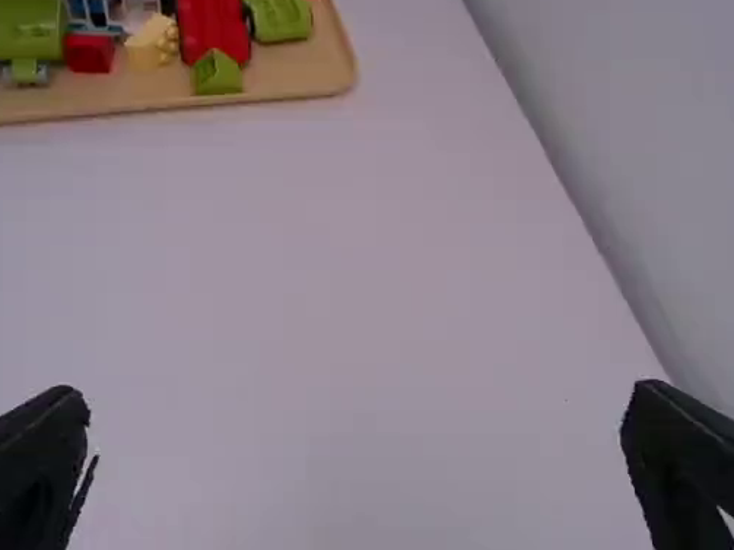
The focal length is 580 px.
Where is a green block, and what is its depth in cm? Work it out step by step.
Pixel: (215, 72)
Endpoints: (191, 71), (241, 71)
Size in the image = 241 - 191 = 50 px
Actual size: about 4.2 cm
Distance from the camera = focal length * actual size / size in the image = 580 * 4.2 / 50 = 48.7 cm
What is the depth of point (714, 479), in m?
0.072
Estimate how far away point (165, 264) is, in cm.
40.5
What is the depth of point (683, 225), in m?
0.423
